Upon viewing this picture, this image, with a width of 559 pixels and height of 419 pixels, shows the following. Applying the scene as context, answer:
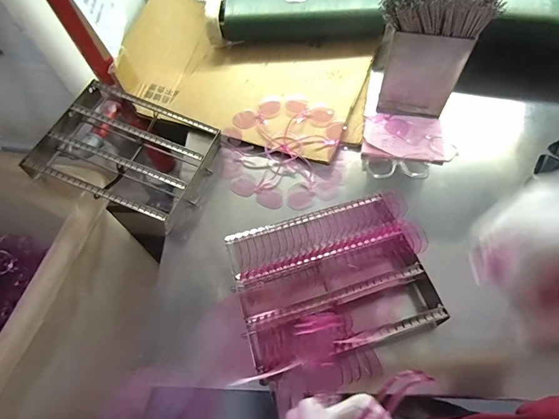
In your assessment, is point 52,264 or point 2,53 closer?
point 52,264

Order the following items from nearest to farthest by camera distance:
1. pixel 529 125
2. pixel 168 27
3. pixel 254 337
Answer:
pixel 254 337 < pixel 529 125 < pixel 168 27

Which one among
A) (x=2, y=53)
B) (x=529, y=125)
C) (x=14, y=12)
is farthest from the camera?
(x=529, y=125)

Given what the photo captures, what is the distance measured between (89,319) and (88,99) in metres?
0.48

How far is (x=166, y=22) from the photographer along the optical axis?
933mm

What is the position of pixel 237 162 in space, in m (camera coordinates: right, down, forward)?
(-0.092, -0.103, 0.774)

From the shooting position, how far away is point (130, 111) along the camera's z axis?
862 millimetres

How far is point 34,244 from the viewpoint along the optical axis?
4.040ft

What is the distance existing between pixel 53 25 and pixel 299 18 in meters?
0.54

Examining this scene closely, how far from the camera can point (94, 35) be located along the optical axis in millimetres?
624

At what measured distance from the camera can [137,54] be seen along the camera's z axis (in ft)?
2.82

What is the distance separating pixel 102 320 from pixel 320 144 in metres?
0.64

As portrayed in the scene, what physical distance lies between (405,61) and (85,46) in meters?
0.71

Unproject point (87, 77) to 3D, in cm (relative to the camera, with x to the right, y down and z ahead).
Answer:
(-41.6, -28.6, 75.4)

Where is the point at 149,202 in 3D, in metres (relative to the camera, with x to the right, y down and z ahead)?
(-0.395, -0.022, 1.063)

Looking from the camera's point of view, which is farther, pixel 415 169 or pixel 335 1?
pixel 335 1

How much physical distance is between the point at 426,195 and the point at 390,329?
1.042ft

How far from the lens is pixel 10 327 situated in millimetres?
561

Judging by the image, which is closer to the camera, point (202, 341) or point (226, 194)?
point (226, 194)

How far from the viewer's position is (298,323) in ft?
1.73

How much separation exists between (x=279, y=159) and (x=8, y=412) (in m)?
0.72

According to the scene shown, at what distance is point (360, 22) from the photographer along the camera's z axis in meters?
0.87

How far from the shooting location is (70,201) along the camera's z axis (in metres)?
0.78
